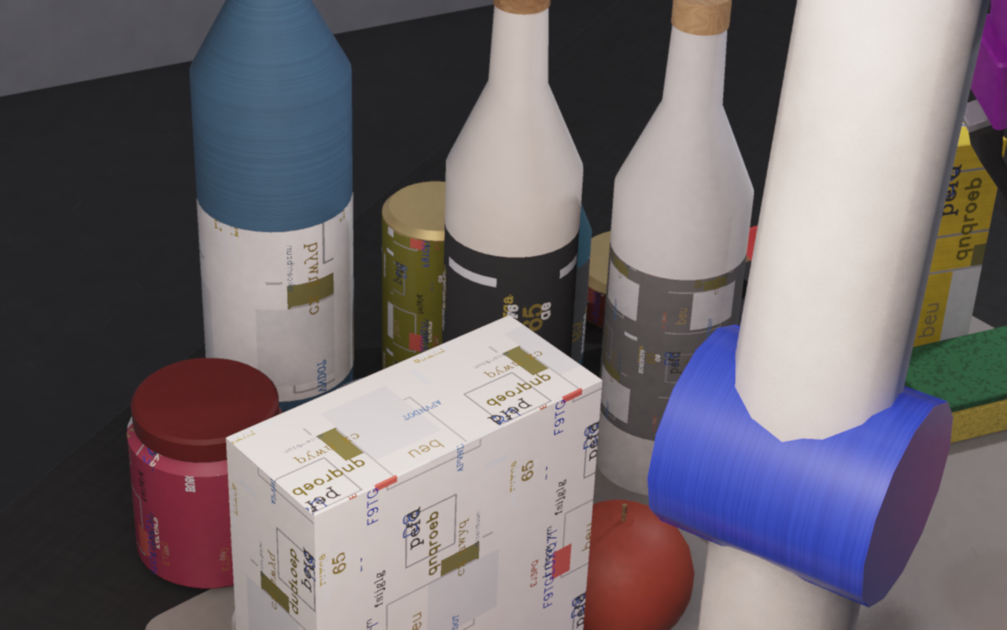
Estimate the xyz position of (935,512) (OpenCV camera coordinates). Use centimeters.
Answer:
(25.1, 11.4, 115.4)

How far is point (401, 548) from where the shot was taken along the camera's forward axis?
85.3 centimetres

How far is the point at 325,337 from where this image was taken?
3.755ft

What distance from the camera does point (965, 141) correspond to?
1.176 metres

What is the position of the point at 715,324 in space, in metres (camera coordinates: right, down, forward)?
(0.117, 0.005, 1.098)

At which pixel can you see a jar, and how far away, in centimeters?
(190, 464), 102.8 centimeters

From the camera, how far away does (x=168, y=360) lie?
2792 millimetres

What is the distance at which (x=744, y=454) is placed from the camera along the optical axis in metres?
0.828

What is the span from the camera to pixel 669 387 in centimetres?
111.4

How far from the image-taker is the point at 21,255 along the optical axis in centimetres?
300.5

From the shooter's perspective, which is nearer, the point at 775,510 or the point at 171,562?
the point at 775,510

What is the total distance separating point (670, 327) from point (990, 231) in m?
0.424

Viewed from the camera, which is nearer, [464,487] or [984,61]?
[464,487]

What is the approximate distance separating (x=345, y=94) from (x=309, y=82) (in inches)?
1.16

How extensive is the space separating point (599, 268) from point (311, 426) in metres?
0.473

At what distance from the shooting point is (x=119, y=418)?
3.946 feet

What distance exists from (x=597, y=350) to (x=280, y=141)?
1.006 ft

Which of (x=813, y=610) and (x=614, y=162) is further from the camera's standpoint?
(x=614, y=162)
